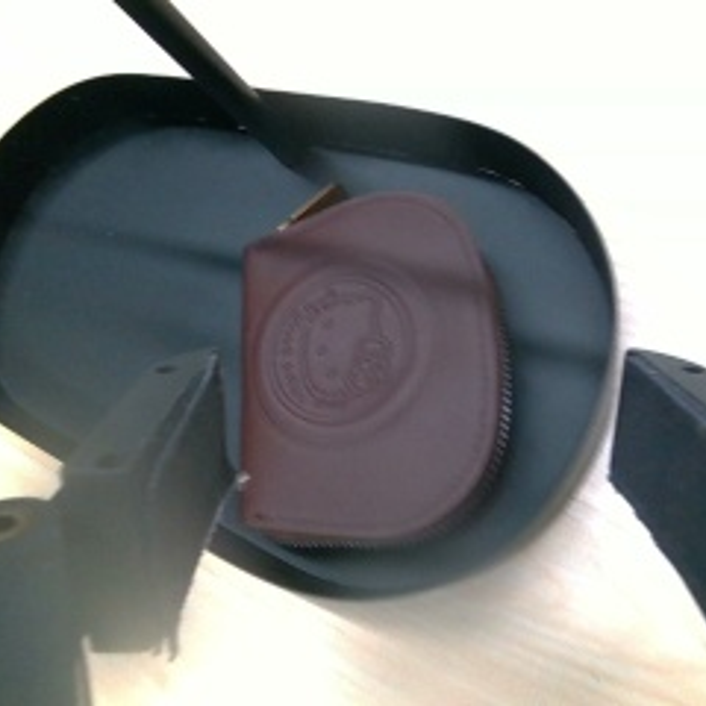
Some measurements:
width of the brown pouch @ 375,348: 8.1 cm
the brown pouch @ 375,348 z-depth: 18.7 cm
